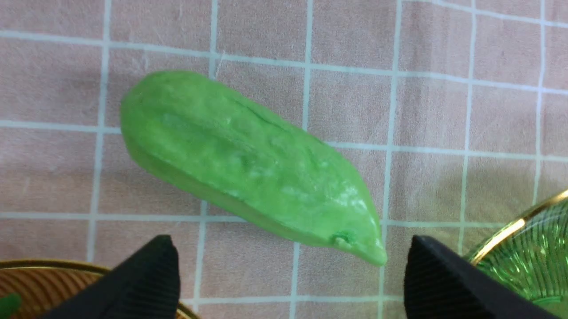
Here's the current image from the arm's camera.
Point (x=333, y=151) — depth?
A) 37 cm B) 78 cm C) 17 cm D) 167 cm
C
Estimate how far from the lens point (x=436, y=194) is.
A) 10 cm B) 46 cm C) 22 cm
C
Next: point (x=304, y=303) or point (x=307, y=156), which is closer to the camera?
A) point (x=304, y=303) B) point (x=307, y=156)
B
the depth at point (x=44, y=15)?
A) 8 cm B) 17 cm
B
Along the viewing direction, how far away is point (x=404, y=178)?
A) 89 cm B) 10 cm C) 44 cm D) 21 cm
D
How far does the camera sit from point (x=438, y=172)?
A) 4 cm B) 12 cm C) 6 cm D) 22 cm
D
